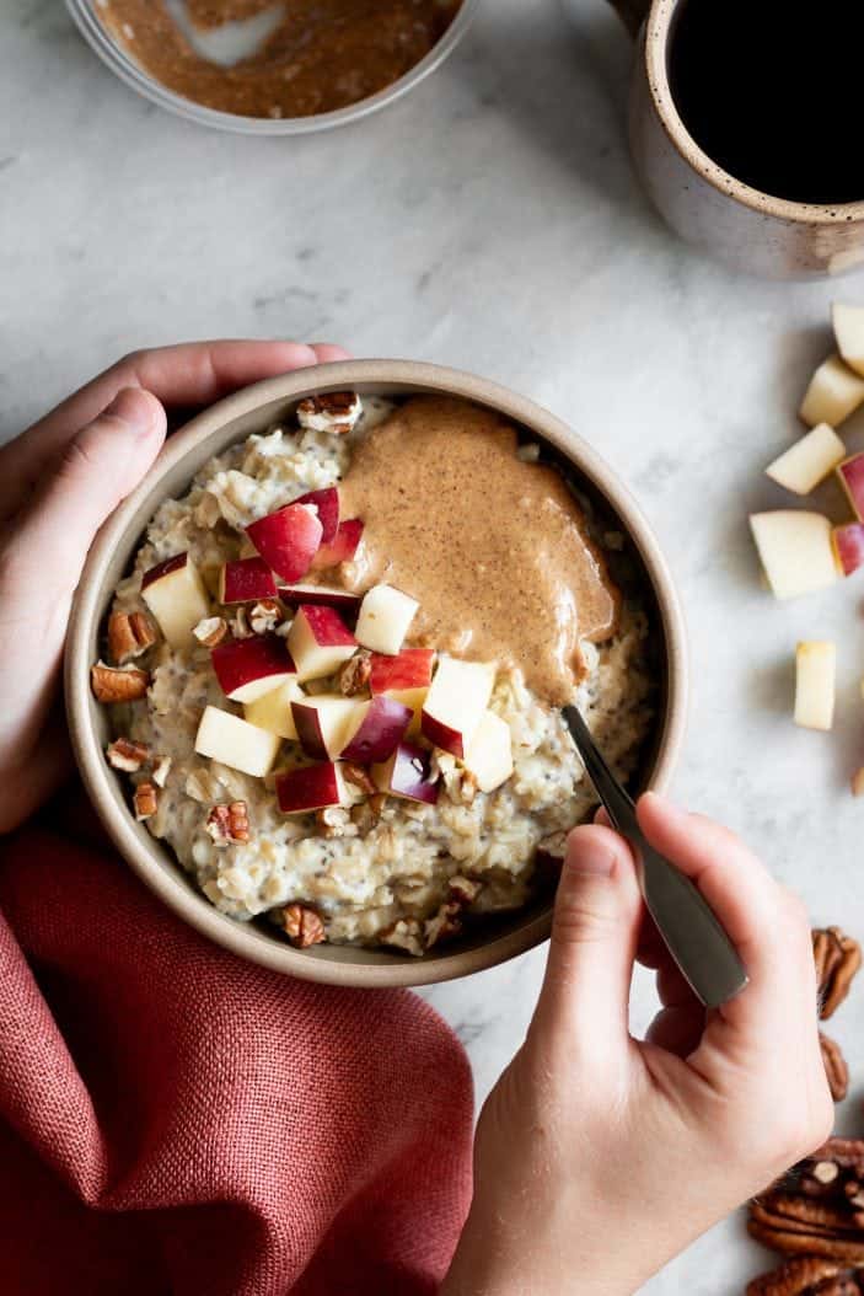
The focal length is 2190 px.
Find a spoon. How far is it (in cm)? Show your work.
Pixel: (665, 888)
Edge pixels: (564, 710), (729, 997)
Span in the image = √((729 - 564)² + (997 - 710)²) = 331 px
Actual span ≈ 7.6 cm
Distance from the camera = focal length × actual span / span in the image = 2190 × 7.6 / 331 = 50.3 cm
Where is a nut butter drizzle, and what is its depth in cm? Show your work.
Pixel: (477, 542)
Edge pixels: (379, 428), (583, 671)
Span in the image = √((583 - 379)² + (671 - 428)²) = 317 px
Actual span ≈ 7.9 cm
Distance from the camera = focal length × actual span / span in the image = 2190 × 7.9 / 317 = 54.6 cm
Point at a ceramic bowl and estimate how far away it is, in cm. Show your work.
Pixel: (175, 485)
Edge pixels: (212, 936), (481, 381)
Span in the image = √((481 - 212)² + (936 - 381)²) = 617 px
Actual span ≈ 15.3 cm
Distance from the camera = focal length × actual span / span in the image = 2190 × 15.3 / 617 = 54.3 cm
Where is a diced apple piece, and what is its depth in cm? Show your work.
Pixel: (456, 703)
Edge pixels: (441, 746), (471, 662)
Span in the image = √((471 - 441)² + (746 - 662)²) = 89 px
Actual span ≈ 2.2 cm
Distance from the camera = focal length × actual span / span in the image = 2190 × 2.2 / 89 = 54.1 cm
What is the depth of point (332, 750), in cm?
52.8
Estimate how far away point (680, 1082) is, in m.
0.502
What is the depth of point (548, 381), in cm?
62.8
